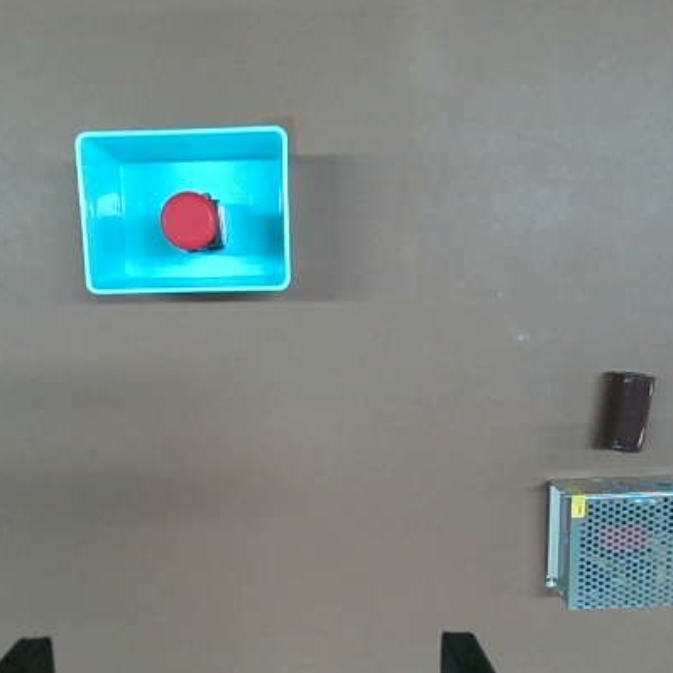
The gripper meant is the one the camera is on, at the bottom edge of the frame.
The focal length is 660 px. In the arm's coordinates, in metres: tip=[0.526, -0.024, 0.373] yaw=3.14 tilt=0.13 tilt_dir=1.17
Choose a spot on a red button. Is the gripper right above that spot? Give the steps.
Red button: pixel (188, 217)
Where the gripper would land: (304, 380)
Error right in the picture ≈ -0.072 m
Error up in the picture ≈ 0.127 m
Picture right, in the arm's axes = (cos(yaw), sin(yaw)) = (cos(3.14), sin(3.14)) = (-1.000, 0.002)
Picture up, in the arm's axes = (-sin(yaw), cos(yaw)) = (-0.002, -1.000)
Move = error right × picture right + error up × picture up = -0.072 × (-1.000, 0.002) + 0.127 × (-0.002, -1.000) = (0.072, -0.127) m
Goal = tip + move = (0.526, -0.024) + (0.072, -0.127) = (0.598, -0.151) m
Distance to move = √(0.072² + (-0.127)²) = 0.146 m
Lined up (within 0.02 m)? 0.146 ≥ 0.02, so no
